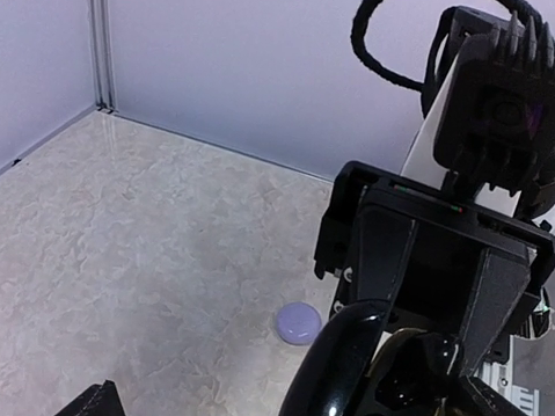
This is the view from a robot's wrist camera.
How far is the glossy black charging case at [370, 414] away from the spot at [94, 291] in centimetres? Number only.
=> 41.8
How far is the spot at [169, 379] away from the spot at [51, 201] in centimetres? Number only.
=> 33.8
How far is the spot at [534, 388] away from the spot at [108, 307] in centimetres? Number only.
=> 50.1
How far is the spot at [36, 336] away from the spot at [362, 274] in centimetres? Number only.
=> 40.0
